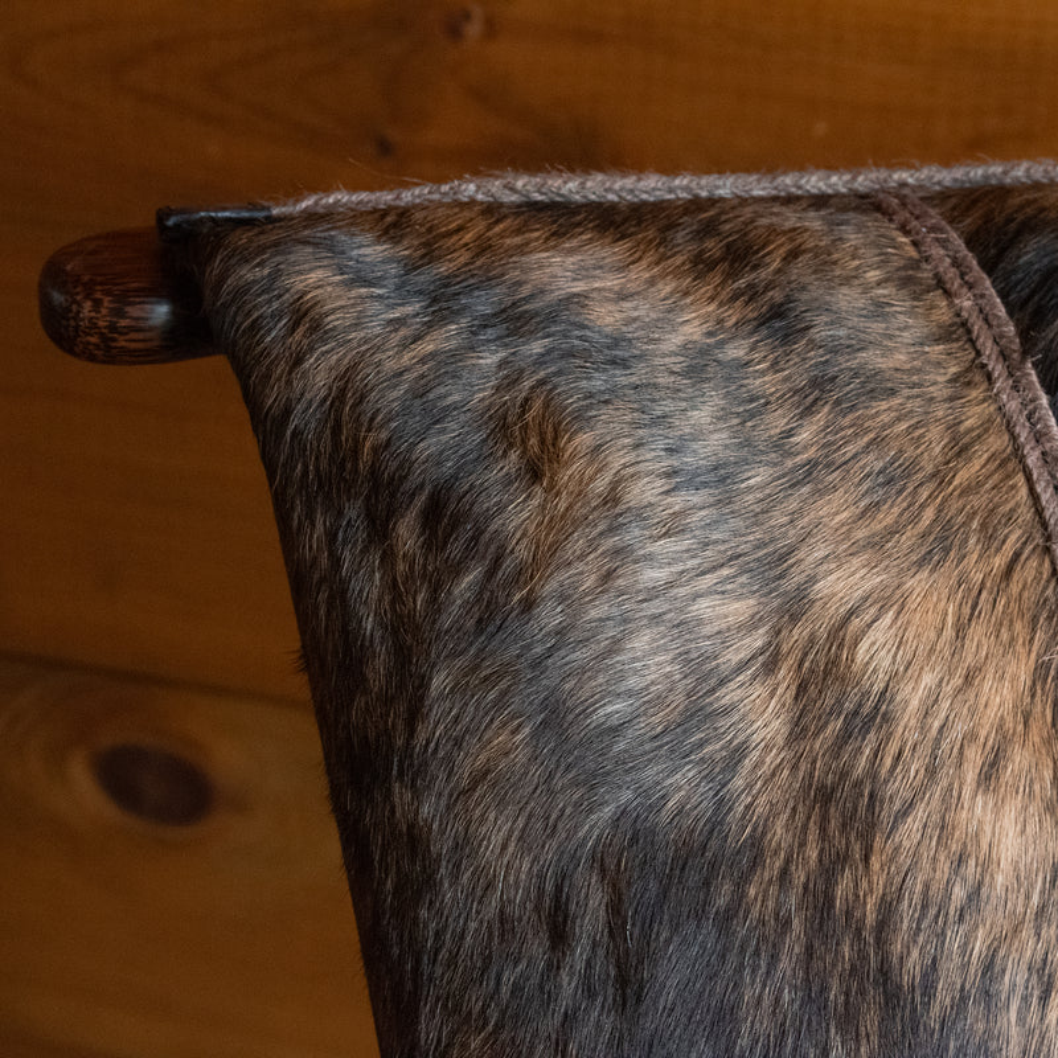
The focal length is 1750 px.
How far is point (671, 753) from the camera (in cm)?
21.5
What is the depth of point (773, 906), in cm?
21.2
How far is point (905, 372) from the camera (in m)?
0.225
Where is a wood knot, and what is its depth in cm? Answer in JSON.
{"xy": [154, 783], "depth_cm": 40.6}
